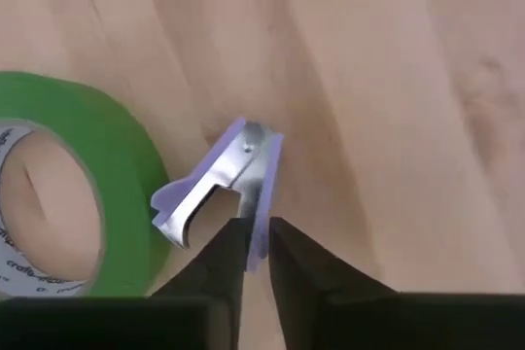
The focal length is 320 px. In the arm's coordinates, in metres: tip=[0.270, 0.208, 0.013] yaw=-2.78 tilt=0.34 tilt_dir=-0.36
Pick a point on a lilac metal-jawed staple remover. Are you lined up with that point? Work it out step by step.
Lilac metal-jawed staple remover: pixel (227, 180)
Spot straight below the gripper: (265, 215)
Gap right in the image ≈ -0.012 m
Gap up in the image ≈ 0.016 m
Image right, in the arm's axes = (cos(yaw), sin(yaw)) = (cos(-2.78), sin(-2.78)) = (-0.935, -0.354)
Image up, in the arm's axes = (-sin(yaw), cos(yaw)) = (0.354, -0.935)
Move = gap right × image right + gap up × image up = -0.012 × (-0.935, -0.354) + 0.016 × (0.354, -0.935) = (0.017, -0.011) m
New position = tip + move = (0.270, 0.208) + (0.017, -0.011) = (0.287, 0.197) m
Length of the move = √(0.017² + (-0.011)²) = 0.02025 m
Lined up (within 0.02 m)? 0.02025 ≥ 0.02, so no
